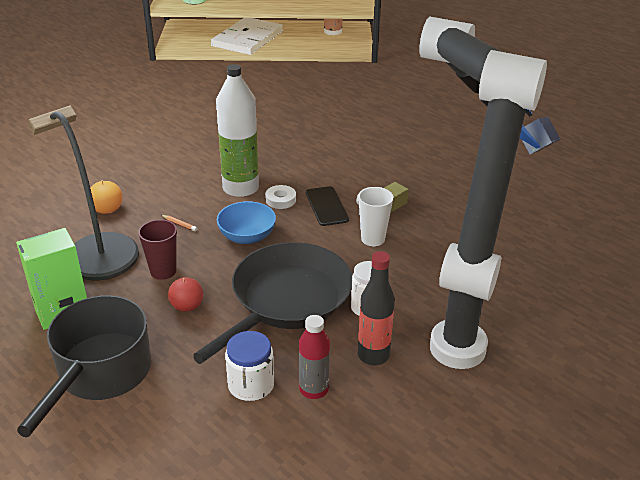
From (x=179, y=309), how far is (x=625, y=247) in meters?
0.973

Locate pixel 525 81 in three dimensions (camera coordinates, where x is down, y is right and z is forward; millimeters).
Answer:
(-241, 312, 1208)

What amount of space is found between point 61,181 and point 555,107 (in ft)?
4.459

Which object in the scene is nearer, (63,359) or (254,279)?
(63,359)

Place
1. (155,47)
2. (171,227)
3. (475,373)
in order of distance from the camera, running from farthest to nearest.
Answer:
(155,47) → (171,227) → (475,373)

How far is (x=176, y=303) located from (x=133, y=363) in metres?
0.187

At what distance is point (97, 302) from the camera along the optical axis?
1463mm

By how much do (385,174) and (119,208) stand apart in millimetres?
646

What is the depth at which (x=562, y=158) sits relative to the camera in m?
2.042

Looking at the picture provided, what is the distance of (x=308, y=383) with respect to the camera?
53.97 inches

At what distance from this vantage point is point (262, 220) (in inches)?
70.32

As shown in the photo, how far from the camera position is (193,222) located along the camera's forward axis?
71.01 inches

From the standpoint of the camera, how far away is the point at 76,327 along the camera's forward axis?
146.9 centimetres

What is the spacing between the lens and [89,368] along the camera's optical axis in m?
1.335

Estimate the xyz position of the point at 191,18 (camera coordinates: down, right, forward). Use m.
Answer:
(-0.765, -0.444, 2.747)

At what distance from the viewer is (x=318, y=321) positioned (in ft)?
4.313

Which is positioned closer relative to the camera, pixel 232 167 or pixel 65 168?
pixel 232 167

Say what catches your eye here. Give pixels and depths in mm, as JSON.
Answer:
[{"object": "box", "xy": [541, 134], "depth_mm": 1695}, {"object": "bowl", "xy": [246, 222], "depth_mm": 1793}]
